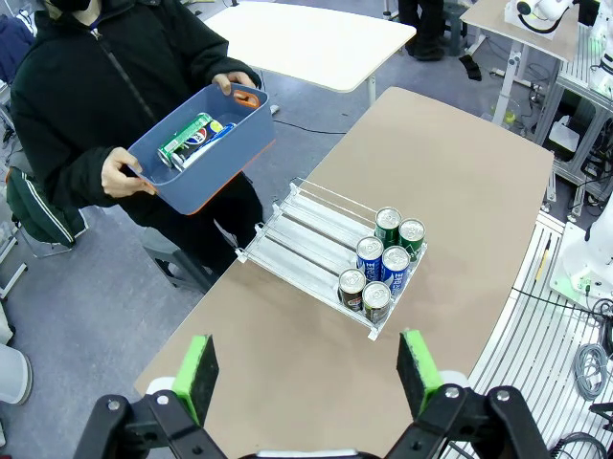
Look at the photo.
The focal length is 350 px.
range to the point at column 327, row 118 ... 236.4 centimeters
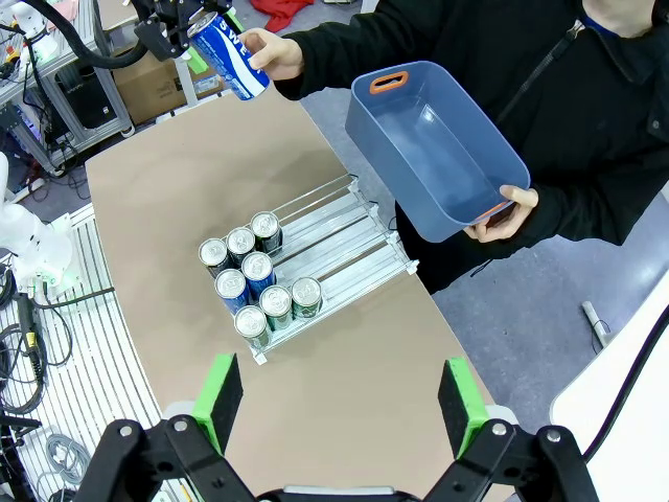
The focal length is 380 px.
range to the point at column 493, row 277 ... 182.3 centimeters
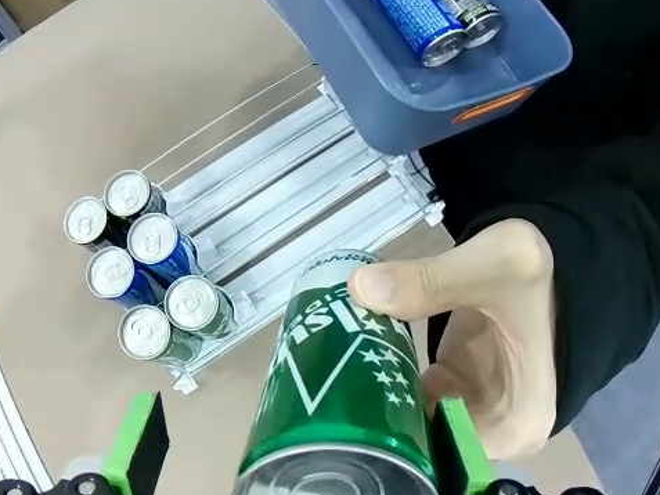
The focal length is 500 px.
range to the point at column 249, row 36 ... 68.8 centimeters
